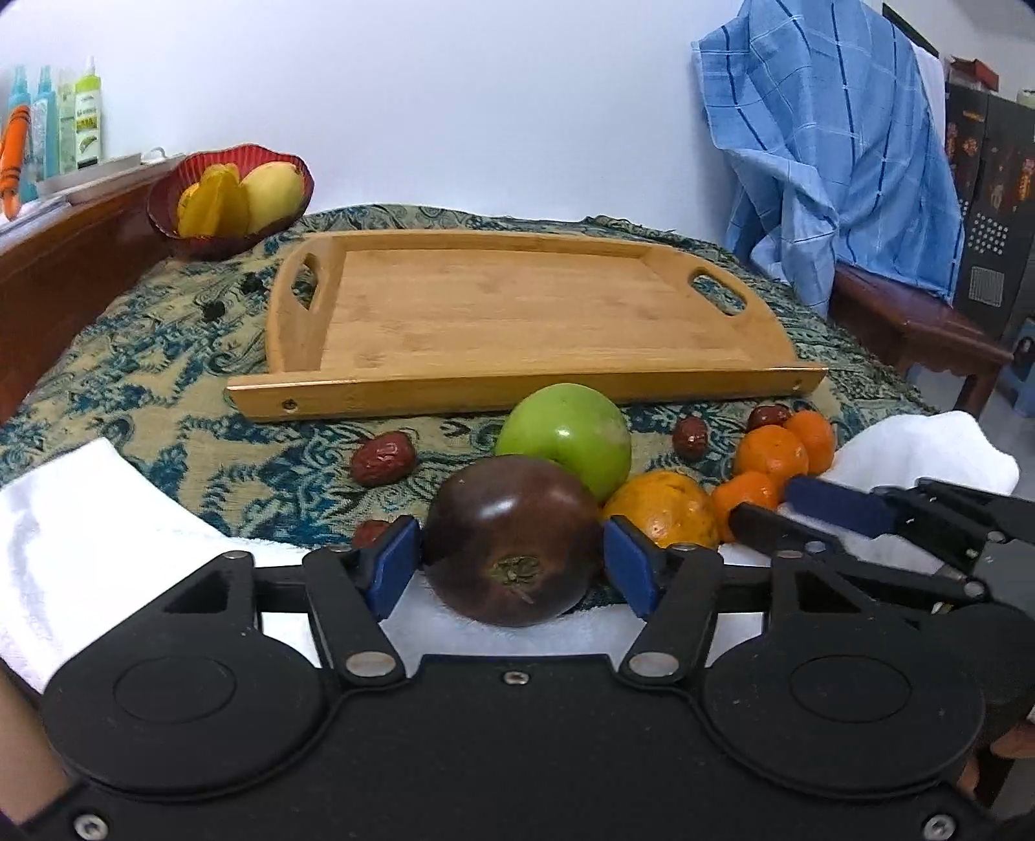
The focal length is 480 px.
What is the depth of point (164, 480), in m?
0.190
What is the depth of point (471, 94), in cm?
65.5
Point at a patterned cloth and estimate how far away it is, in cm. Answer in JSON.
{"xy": [162, 387], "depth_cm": 24.3}
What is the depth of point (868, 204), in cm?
72.4
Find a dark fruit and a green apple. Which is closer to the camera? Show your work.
Dark fruit: at (513, 540), depth ~ 13.6 cm
Green apple: at (566, 436), depth ~ 18.7 cm
Compare the depths: 13.6 < 18.7
Closer to the camera: dark fruit
